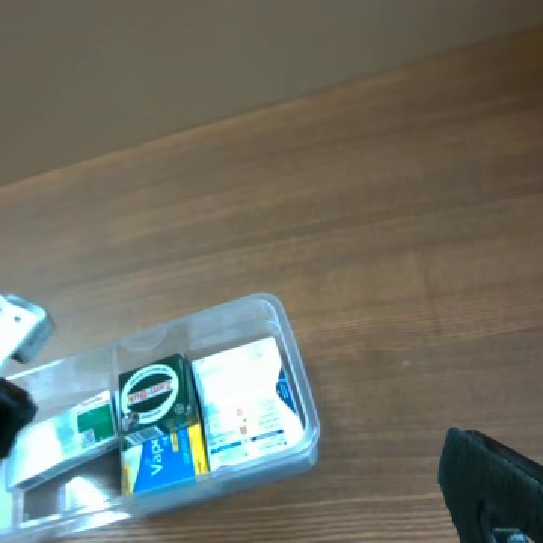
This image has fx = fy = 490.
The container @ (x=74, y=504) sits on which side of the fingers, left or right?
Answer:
left
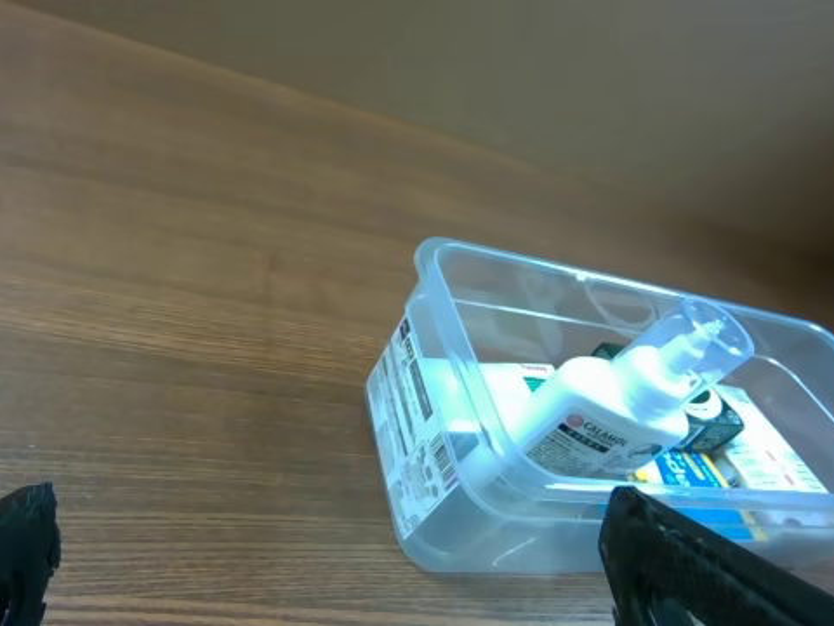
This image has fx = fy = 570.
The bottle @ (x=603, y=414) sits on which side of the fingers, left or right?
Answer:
right
